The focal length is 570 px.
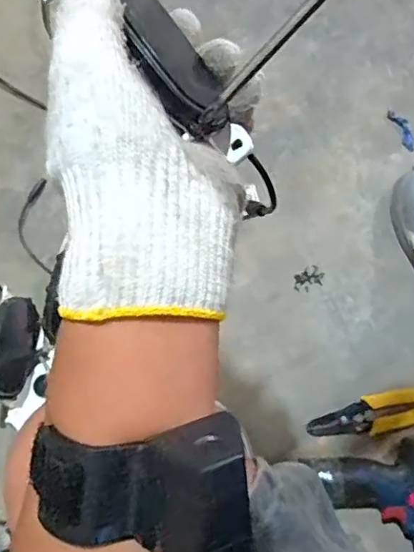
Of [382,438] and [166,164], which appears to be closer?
[166,164]

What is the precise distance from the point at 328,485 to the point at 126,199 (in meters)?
0.596

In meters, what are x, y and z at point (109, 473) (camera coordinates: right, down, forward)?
(-0.035, 0.071, 0.219)

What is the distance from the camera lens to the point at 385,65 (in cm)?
83.7

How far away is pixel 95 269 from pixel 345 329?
0.654 m

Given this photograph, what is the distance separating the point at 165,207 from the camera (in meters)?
0.213

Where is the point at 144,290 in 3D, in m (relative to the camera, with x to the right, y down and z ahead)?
(-0.023, 0.005, 0.212)

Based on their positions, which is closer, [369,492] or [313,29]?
[369,492]

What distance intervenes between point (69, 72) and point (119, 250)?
2.79 inches

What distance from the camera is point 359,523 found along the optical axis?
2.496 ft

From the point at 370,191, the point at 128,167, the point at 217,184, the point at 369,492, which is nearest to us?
the point at 128,167

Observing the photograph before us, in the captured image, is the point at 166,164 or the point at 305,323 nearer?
the point at 166,164

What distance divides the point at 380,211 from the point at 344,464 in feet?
1.135

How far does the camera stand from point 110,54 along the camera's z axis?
21.6cm

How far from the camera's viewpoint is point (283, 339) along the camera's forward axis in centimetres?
82.1

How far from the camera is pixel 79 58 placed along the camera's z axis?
0.698 feet

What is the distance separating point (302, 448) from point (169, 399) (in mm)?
601

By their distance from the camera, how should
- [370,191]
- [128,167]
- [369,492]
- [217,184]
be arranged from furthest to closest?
[370,191] → [369,492] → [217,184] → [128,167]

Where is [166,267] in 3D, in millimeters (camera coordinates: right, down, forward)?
(-15, -4, 214)

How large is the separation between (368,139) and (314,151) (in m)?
0.084

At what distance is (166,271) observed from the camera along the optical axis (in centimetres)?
21.4

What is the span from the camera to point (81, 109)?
0.210 m

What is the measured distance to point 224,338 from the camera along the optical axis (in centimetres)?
84.6
